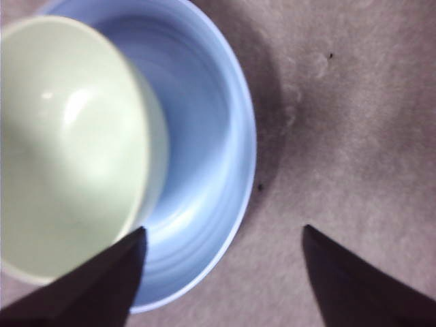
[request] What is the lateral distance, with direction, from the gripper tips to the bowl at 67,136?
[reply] Maybe 0.114 m to the left.
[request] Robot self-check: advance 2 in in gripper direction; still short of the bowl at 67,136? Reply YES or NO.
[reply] YES
